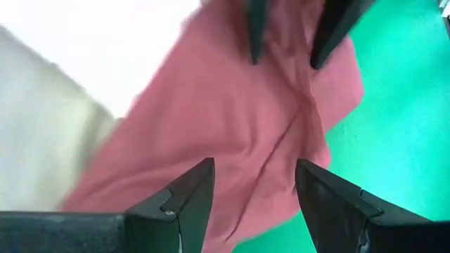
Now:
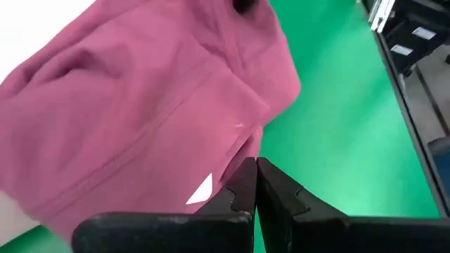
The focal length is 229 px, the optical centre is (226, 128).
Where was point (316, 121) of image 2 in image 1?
[377, 125]
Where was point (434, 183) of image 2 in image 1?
out of view
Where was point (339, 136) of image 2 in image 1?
[401, 141]
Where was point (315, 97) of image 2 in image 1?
[376, 101]
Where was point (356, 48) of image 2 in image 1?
[422, 44]
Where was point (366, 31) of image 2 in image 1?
[434, 20]
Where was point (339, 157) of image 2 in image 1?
[400, 162]
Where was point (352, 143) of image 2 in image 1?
[414, 148]
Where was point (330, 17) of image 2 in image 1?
[393, 10]
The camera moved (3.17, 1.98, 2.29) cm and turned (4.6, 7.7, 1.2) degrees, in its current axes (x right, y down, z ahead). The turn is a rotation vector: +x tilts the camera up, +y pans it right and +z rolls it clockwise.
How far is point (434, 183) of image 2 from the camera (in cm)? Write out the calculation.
Match in image 1: out of view, so can't triangulate
Estimated depth ≈ 22.6 cm
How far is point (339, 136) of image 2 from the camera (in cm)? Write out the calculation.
Match in image 1: (401, 141)
Lens distortion: small
Without the rotation = (401, 141) rotated by (-4.6, -7.7, -1.2) degrees = (358, 155)
Parallax in x = 358 − 339 = 19 px
Pixels from centre = 358 − 226 = 132 px
Depth = (focal length × move right − pixels from centre × move ahead) ÷ parallax = (229 × 3.17 − 132 × 2.29) ÷ 19 = (725.93 − 302.28) ÷ 19 = 423.65 ÷ 19 = 22.3 cm
